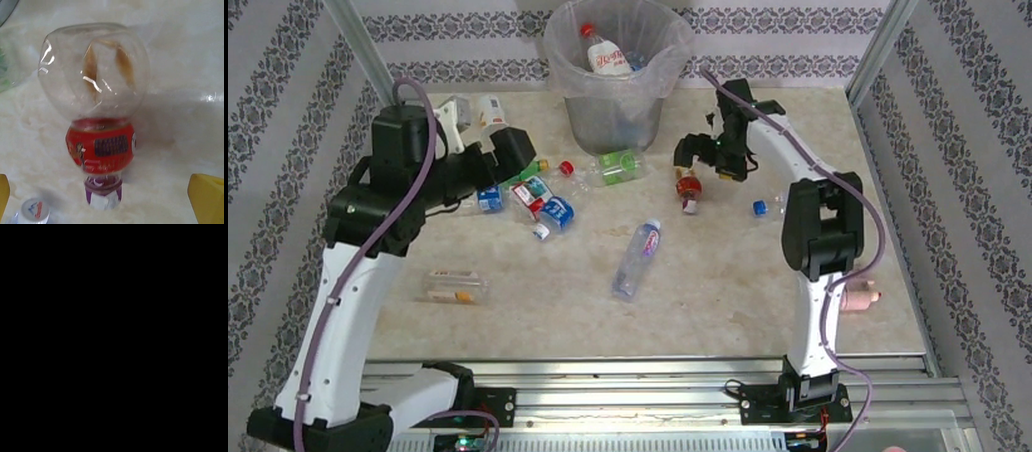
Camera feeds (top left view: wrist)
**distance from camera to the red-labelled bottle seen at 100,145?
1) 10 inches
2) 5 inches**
2) 5 inches

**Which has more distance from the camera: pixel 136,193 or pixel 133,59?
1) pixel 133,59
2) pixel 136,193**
2) pixel 136,193

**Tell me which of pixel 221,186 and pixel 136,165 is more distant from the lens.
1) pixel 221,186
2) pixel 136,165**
2) pixel 136,165

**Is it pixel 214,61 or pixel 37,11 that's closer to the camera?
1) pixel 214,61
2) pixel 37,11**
1) pixel 214,61

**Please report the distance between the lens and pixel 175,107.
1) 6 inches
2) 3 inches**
1) 6 inches

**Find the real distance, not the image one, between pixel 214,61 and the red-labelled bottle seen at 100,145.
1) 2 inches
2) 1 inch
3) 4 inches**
3) 4 inches

